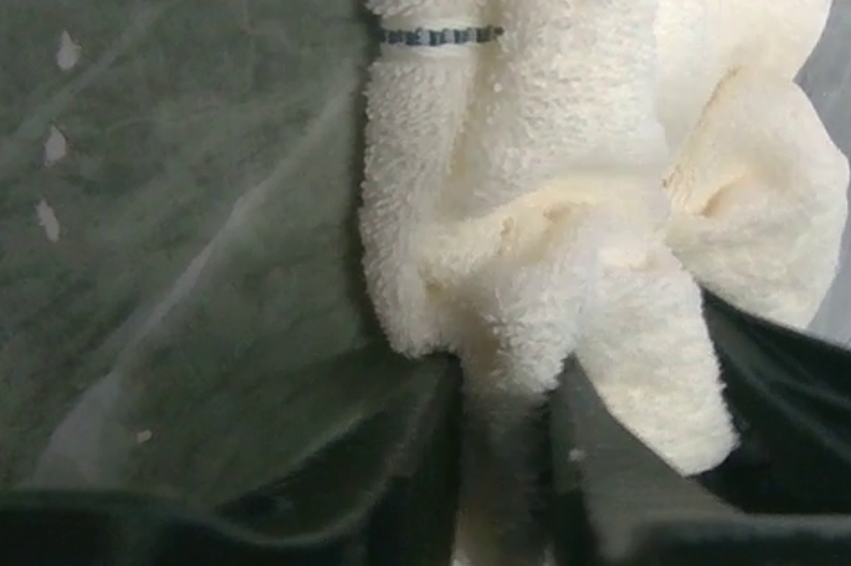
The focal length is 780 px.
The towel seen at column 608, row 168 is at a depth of 134 millimetres.
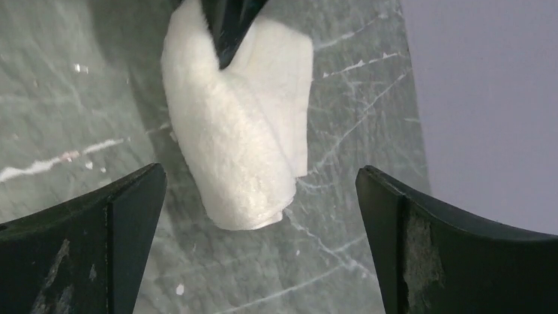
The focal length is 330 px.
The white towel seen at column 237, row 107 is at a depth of 210 millimetres.
